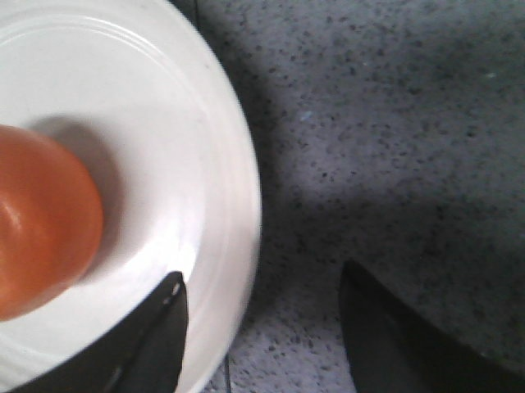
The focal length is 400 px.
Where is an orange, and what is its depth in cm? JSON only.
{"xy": [50, 200], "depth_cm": 14.0}
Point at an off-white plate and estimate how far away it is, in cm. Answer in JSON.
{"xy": [117, 78], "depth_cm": 18.3}
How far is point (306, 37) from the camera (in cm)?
16.7
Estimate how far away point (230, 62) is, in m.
0.173
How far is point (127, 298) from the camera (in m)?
0.179
